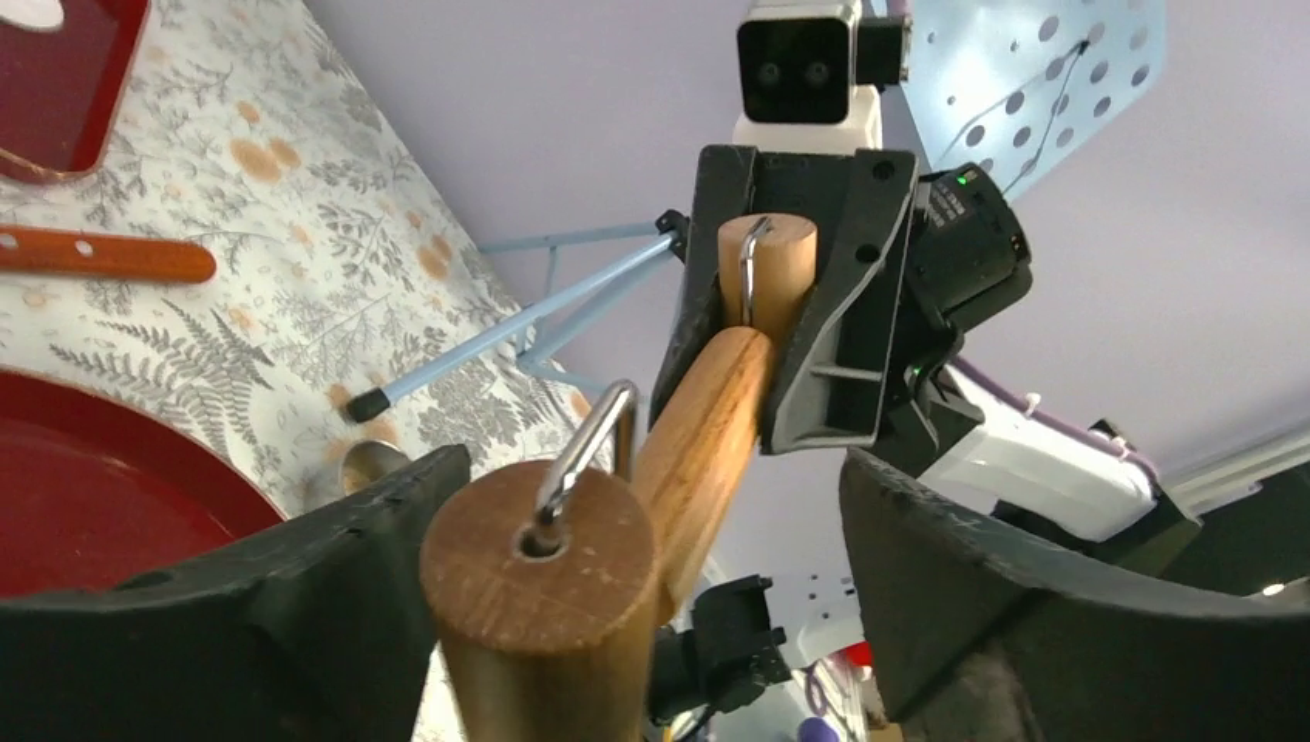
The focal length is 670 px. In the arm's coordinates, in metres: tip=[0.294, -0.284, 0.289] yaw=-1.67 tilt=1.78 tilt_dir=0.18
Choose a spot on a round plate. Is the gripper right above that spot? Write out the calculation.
Round plate: pixel (124, 501)
Spot straight below the gripper: (648, 461)
Error right in the picture ≈ -0.056 m
Error up in the picture ≈ 0.121 m (as if seen from straight overhead; perspective puts the point's pixel below the landing spot)
Picture right, in the arm's axes = (cos(yaw), sin(yaw)) = (cos(-1.67), sin(-1.67)) = (-0.099, -0.995)
Picture up, in the arm's axes = (-sin(yaw), cos(yaw)) = (0.995, -0.099)
Move = error right × picture right + error up × picture up = -0.056 × (-0.099, -0.995) + 0.121 × (0.995, -0.099) = (0.126, 0.044) m
New position = tip + move = (0.294, -0.284) + (0.126, 0.044) = (0.420, -0.240) m
Distance to move = √(0.126² + 0.044²) = 0.133 m
Lined up (within 0.02 m)? 0.133 ≥ 0.02, so no
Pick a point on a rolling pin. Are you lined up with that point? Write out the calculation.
Rolling pin: pixel (566, 547)
Spot straight below the gripper: (648, 461)
Error right in the picture ≈ -0.031 m
Error up in the picture ≈ -0.059 m
Picture right, in the arm's axes = (cos(yaw), sin(yaw)) = (cos(-1.67), sin(-1.67)) = (-0.099, -0.995)
Picture up, in the arm's axes = (-sin(yaw), cos(yaw)) = (0.995, -0.099)
Move = error right × picture right + error up × picture up = -0.031 × (-0.099, -0.995) + (-0.059) × (0.995, -0.099) = (-0.056, 0.037) m
New position = tip + move = (0.294, -0.284) + (-0.056, 0.037) = (0.238, -0.247) m
Distance to move = √((-0.056)² + 0.037²) = 0.067 m
Lined up (within 0.02 m)? 0.067 ≥ 0.02, so no
